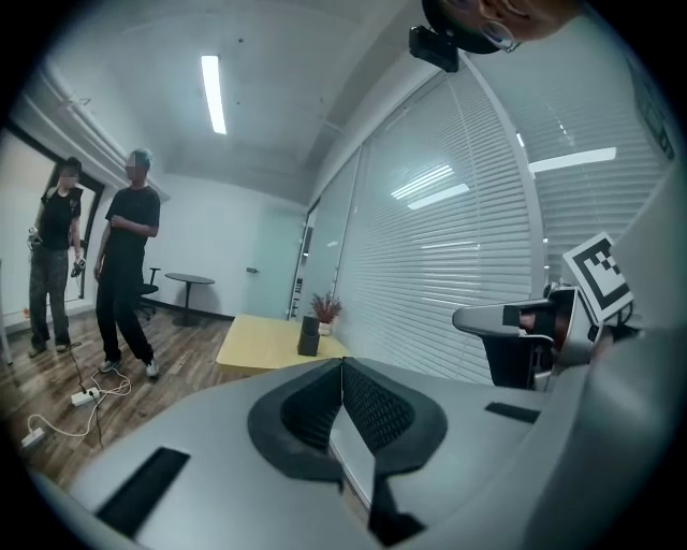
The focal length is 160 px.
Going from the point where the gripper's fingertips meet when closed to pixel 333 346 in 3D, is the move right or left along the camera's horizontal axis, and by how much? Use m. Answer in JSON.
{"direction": "left", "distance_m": 0.071}

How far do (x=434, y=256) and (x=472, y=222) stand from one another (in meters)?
0.177

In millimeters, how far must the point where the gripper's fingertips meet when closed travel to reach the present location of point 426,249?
587

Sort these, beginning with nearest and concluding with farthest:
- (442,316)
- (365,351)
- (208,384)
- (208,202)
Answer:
(442,316)
(365,351)
(208,384)
(208,202)

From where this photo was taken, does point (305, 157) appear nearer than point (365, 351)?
No

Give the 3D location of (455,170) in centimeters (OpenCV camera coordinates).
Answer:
(42.8, -40.5, 48.7)

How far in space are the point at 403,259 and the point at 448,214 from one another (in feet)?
0.861

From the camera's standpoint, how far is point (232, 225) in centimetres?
255.1

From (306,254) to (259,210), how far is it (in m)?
1.250

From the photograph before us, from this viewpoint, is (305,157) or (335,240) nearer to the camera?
(335,240)

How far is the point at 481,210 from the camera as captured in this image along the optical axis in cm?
40.2

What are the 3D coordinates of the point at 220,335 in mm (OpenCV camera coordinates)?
(-1795, 880, 1931)

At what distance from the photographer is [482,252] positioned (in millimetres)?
394

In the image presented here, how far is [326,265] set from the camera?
1441mm

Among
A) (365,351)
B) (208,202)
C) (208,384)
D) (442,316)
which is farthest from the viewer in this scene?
(208,202)

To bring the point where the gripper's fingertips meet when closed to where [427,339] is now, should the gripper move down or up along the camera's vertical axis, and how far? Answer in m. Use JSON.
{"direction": "down", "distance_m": 0.175}

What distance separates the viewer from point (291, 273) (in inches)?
118.75

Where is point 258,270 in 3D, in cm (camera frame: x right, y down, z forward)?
(-158.9, -9.1, 277.2)

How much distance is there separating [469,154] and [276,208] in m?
3.139

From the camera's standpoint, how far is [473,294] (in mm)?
402

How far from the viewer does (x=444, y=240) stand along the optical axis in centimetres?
51.8

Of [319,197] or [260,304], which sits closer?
[319,197]

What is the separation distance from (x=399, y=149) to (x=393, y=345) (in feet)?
3.547

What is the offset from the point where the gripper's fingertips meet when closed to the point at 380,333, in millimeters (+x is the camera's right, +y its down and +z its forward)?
(162, 222, 618)

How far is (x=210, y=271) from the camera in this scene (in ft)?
7.954

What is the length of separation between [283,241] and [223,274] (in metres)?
1.271

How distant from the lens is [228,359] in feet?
1.527
